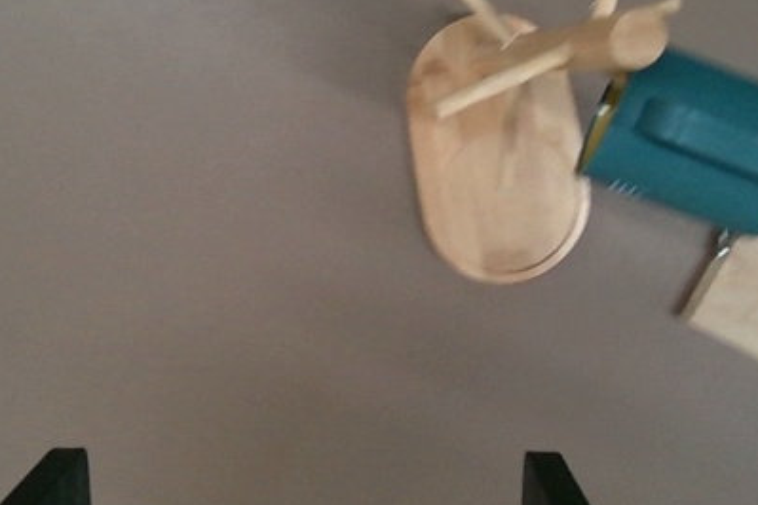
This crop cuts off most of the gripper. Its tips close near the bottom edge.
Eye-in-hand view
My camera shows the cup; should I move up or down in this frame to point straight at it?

From the wrist cam's viewpoint, getting the tool on the cup means going up.

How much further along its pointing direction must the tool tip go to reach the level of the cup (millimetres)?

The axial distance from the jaws to the cup is 195 mm.

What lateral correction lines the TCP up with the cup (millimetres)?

The TCP must translate sideways to align with the cup, by 174 mm to the right.

